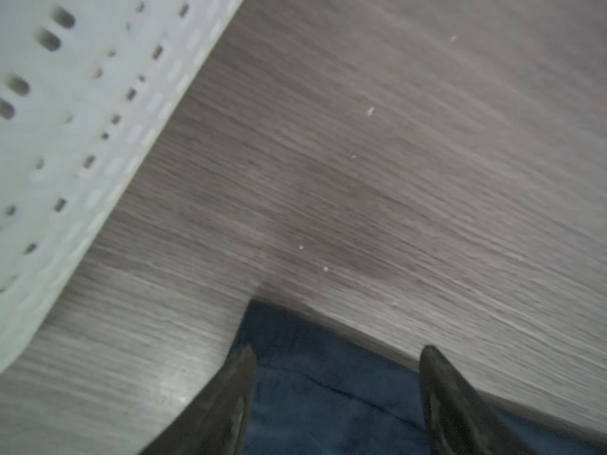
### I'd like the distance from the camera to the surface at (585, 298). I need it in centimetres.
12.7 centimetres

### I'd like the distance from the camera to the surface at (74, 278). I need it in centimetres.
11.7 centimetres

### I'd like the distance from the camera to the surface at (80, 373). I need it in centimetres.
11.9 centimetres

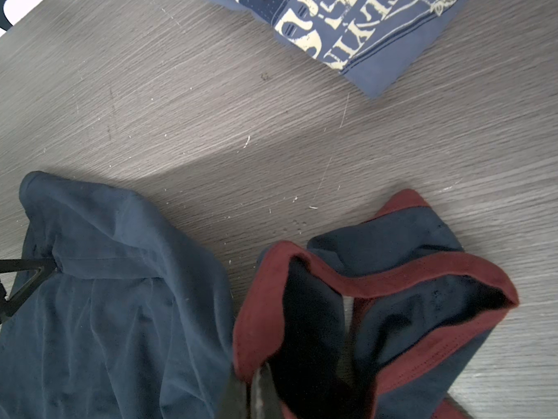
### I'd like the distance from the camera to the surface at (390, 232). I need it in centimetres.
21.6 centimetres

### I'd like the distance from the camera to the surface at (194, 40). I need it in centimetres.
29.7 centimetres

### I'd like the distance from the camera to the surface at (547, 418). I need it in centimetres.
19.4 centimetres

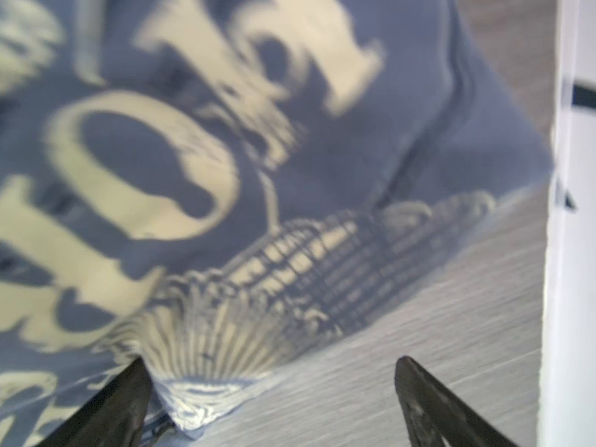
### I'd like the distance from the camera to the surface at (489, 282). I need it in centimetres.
12.1 centimetres

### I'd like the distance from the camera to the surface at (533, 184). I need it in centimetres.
11.2 centimetres

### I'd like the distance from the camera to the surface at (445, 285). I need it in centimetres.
11.6 centimetres

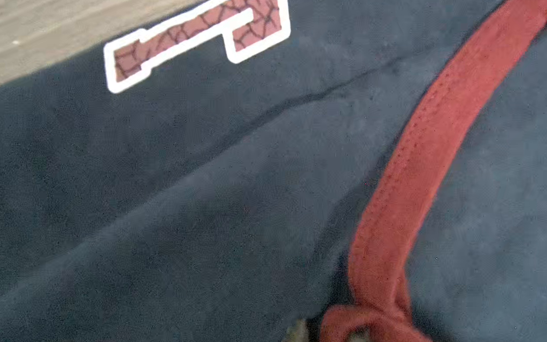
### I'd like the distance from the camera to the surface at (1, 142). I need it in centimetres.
11.1 centimetres

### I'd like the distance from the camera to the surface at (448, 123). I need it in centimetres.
8.8 centimetres

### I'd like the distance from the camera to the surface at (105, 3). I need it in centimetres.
11.0 centimetres

